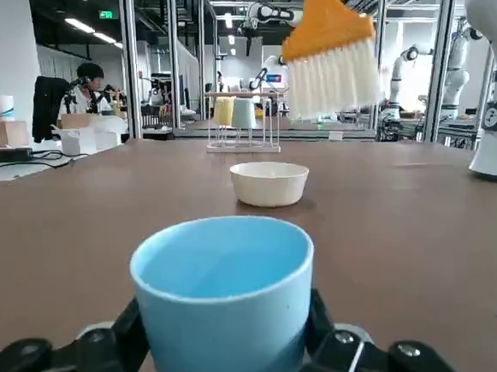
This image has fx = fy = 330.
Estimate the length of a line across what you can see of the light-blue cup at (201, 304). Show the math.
Physical size ≈ 5.7 cm
Edge pixels: (139, 304), (309, 304)
Size in pixels = 309 − 139 = 170 px
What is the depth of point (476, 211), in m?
0.447
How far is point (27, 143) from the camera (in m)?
1.267
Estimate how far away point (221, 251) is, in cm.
16.0
